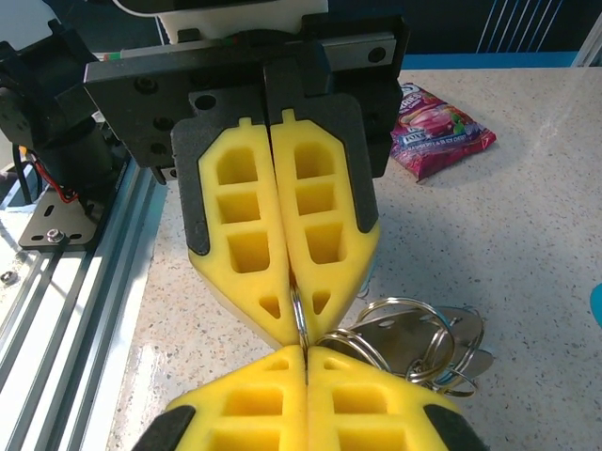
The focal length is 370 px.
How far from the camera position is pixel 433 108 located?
0.45 meters

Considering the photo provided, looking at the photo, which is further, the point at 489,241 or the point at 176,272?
the point at 489,241

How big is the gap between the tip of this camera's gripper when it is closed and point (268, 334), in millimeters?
13

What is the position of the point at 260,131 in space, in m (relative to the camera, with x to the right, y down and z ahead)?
(-0.012, -0.028, 0.104)

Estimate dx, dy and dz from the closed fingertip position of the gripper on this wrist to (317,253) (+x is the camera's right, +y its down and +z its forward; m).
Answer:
(0.003, -0.028, 0.013)

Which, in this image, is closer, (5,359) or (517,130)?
(5,359)

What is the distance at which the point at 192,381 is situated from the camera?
26.9 centimetres

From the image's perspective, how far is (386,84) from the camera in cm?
13.5

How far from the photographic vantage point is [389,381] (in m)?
0.07

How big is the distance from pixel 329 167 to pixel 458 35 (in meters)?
0.66

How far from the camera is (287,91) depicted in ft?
0.35

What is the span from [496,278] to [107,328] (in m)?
0.34

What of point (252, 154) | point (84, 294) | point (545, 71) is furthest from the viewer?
point (545, 71)

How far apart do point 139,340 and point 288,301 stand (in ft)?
0.79

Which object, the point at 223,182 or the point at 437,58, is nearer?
the point at 223,182

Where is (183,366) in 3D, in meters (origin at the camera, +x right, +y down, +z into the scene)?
(-0.089, 0.104, 0.276)

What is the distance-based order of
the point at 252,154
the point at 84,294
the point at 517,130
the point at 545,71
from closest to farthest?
the point at 252,154 < the point at 84,294 < the point at 517,130 < the point at 545,71

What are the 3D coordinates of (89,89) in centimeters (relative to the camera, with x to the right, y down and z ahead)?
(-6.3, -4.1, 10.8)

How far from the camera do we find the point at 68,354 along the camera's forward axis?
282 mm

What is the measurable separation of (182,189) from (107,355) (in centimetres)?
24.6

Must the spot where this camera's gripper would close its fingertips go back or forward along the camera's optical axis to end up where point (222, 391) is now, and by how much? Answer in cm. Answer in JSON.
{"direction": "back", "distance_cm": 2.4}

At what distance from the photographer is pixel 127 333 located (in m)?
0.30

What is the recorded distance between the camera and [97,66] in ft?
0.36

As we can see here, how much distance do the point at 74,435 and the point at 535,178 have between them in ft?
1.64

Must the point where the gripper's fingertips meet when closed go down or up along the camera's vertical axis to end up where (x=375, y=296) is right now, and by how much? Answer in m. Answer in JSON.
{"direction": "down", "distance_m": 0.023}

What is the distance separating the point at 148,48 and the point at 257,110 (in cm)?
4.4

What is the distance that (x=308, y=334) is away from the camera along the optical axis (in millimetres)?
94
